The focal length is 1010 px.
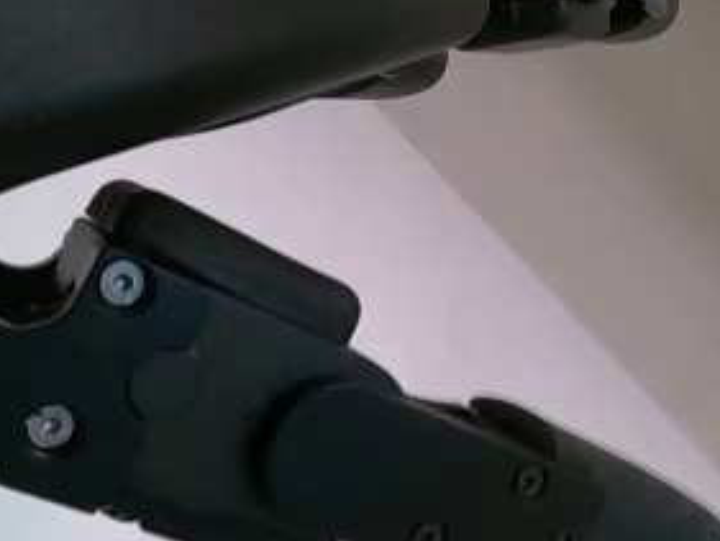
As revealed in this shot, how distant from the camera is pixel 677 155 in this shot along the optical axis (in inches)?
20.80

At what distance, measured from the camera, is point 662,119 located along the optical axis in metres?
0.523

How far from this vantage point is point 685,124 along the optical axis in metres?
0.521

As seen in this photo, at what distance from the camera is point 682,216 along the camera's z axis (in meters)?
0.540

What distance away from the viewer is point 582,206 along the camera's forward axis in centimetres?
54.6
